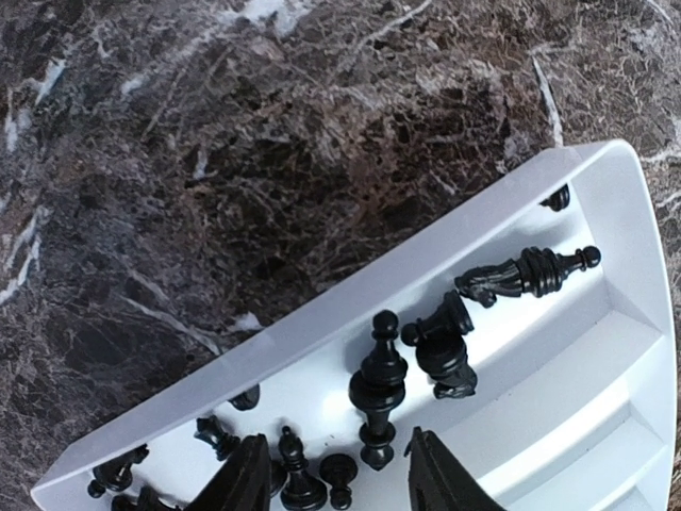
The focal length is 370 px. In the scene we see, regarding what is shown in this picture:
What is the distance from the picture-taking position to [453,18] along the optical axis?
10.3cm

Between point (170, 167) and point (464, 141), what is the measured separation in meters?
0.098

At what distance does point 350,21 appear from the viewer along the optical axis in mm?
103

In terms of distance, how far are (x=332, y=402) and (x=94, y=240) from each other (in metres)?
0.107

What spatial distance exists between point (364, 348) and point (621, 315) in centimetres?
11.4

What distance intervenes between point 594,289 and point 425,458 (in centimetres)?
10.4

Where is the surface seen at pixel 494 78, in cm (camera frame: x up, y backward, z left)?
(6.2, -10.8, -5.6)

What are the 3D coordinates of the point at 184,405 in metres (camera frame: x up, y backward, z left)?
(-0.047, -0.102, 0.046)

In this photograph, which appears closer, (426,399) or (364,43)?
(364,43)

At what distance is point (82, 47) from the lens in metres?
0.099

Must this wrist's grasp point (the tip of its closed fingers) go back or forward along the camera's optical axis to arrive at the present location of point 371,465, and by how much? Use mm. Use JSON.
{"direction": "forward", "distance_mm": 36}

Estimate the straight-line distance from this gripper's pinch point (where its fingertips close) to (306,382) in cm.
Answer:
3.7

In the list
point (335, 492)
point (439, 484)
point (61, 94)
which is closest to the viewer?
point (439, 484)

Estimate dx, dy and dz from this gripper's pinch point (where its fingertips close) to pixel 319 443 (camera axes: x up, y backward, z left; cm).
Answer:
(-2.0, -4.1, 0.7)

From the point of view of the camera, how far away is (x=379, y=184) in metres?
0.115

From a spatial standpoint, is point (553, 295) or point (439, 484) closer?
point (439, 484)

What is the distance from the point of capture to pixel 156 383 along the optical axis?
128 millimetres

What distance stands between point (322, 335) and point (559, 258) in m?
0.085

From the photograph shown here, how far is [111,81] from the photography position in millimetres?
103

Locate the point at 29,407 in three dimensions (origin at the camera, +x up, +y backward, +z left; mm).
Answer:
(-77, -131, 155)

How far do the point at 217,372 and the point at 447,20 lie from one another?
0.465 ft

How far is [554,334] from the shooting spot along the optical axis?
127mm

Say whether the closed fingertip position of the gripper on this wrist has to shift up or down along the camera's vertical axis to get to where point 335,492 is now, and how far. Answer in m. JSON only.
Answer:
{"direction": "down", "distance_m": 0.043}

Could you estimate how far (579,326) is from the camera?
126 mm

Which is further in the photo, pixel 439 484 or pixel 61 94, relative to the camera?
pixel 61 94

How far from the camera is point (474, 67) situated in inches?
4.21

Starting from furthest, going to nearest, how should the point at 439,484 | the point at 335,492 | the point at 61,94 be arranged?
1. the point at 335,492
2. the point at 61,94
3. the point at 439,484
